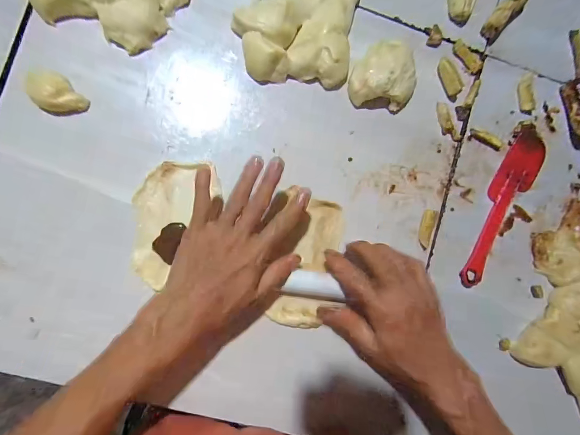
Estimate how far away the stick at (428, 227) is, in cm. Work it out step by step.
Opposite edges: (434, 210), (422, 249)
True span ≈ 4.9 cm
Apparent span = √((434 - 422)² + (249 - 210)²) = 41 px
Focal length ≈ 310 px
Distance = focal length · true span / apparent span = 310 · 4.9 / 41 = 37.0 cm
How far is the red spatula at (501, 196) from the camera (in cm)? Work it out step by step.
Opposite edges: (538, 135), (460, 281)
True span ≈ 20.3 cm
Apparent span = √((538 - 460)² + (281 - 135)²) = 166 px
Distance = focal length · true span / apparent span = 310 · 20.3 / 166 = 37.9 cm
